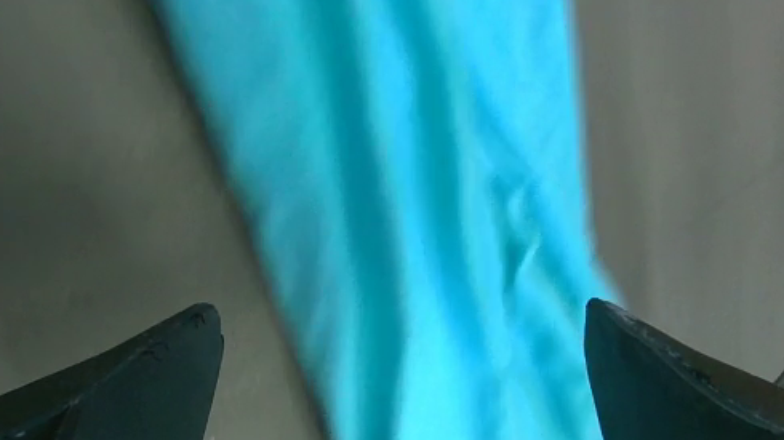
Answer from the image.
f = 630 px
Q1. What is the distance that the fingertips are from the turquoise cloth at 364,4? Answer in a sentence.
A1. Right now, the turquoise cloth at 364,4 is 3.8 inches from the gripper tips.

